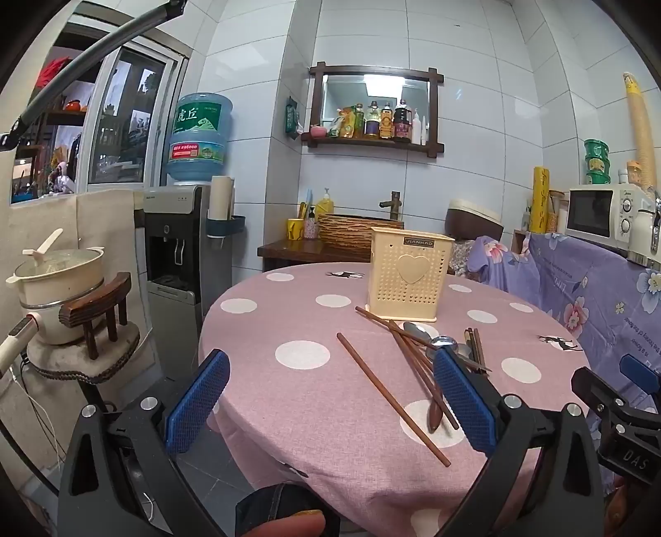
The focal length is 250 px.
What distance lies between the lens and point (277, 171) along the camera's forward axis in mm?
1094

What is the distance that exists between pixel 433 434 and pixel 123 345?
61.9 cm

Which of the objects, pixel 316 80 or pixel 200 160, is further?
pixel 316 80

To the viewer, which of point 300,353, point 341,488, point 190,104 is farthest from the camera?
point 190,104

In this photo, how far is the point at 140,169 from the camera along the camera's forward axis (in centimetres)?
82.2

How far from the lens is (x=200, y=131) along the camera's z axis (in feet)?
2.56

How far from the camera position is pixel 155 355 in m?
1.03

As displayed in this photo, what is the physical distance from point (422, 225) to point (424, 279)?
3.257 ft

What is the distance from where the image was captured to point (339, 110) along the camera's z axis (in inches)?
45.99

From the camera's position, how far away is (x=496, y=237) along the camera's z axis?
40.11 inches

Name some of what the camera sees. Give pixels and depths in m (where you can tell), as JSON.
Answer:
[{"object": "water dispenser", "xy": [186, 231]}, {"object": "round pink polka-dot table", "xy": [306, 397], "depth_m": 0.242}, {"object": "cream pot", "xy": [58, 285]}, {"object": "cream perforated utensil holder", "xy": [409, 275], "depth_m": 0.415}]

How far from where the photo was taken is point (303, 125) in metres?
1.26

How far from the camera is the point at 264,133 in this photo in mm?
951

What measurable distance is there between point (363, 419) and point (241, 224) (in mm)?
942

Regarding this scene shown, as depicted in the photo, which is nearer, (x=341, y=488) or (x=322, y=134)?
(x=341, y=488)

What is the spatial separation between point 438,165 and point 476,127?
1.194 ft

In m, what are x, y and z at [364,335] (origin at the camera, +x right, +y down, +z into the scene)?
(0.052, 0.089, 0.383)

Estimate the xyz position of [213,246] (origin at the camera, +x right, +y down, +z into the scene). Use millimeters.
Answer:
(-462, -119, 913)
